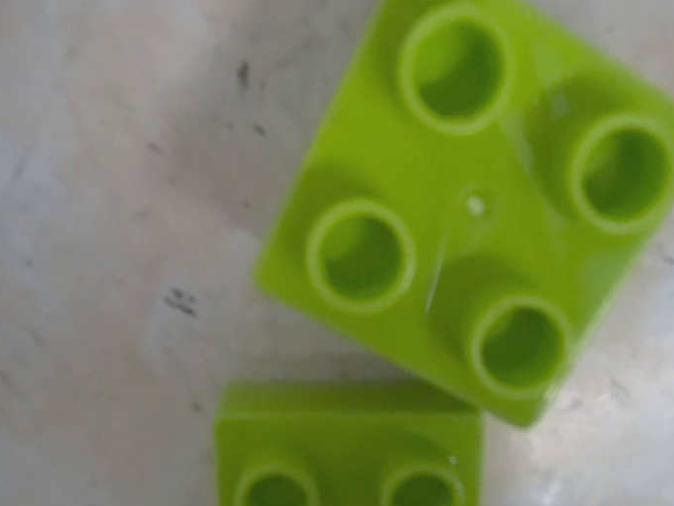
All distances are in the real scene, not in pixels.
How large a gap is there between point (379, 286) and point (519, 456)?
0.039 m

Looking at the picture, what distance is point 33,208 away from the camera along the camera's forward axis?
0.075 metres

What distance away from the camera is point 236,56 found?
72 mm

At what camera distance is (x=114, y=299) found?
0.077 metres

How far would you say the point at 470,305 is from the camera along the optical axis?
0.192 feet

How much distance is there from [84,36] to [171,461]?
48mm

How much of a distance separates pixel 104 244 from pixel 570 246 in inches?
1.97

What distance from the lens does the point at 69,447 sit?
80 millimetres

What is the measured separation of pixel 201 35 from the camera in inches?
2.82

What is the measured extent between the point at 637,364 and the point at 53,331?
0.231 ft

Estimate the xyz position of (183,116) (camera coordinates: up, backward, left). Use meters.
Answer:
(0.014, -0.073, 0.017)

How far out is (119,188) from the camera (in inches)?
2.93

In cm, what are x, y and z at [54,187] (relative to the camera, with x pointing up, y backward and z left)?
(0.7, -7.4, 3.2)

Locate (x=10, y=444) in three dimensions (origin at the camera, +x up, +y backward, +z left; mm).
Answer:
(-22, -80, 40)

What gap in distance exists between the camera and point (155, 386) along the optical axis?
3.12 inches

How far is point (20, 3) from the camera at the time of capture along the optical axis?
70 millimetres
